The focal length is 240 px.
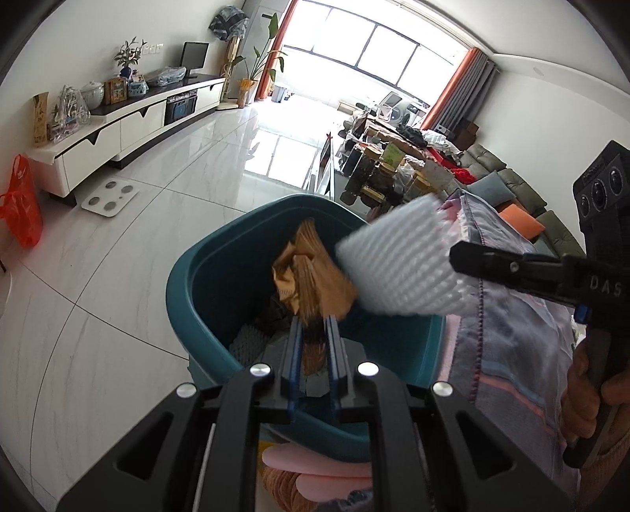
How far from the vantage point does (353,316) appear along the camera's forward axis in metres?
0.291

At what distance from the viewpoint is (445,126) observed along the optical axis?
2767 millimetres

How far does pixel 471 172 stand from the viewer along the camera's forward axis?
6.919 feet

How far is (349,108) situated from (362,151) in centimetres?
320.7

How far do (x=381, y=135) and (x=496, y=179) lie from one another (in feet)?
3.878

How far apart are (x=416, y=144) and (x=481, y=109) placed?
1755 mm

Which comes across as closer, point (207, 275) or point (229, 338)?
point (207, 275)

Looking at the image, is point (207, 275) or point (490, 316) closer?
point (490, 316)

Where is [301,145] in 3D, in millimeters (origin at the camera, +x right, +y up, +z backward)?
(-140, 1092, -2111)

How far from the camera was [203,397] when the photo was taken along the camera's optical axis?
2.45 inches

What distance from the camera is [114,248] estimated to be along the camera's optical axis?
0.756 m

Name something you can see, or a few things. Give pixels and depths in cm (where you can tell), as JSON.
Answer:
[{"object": "wide bright window", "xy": [374, 51]}, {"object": "glossy white tiled floor", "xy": [118, 276], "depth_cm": 70.1}]

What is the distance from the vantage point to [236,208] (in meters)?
1.206

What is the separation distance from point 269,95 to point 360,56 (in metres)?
2.026

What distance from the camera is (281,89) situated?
9.517 feet

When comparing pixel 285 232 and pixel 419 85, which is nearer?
pixel 285 232

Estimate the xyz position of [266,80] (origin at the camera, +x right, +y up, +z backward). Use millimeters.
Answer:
(-690, 2482, -2597)

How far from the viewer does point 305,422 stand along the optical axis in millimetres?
96
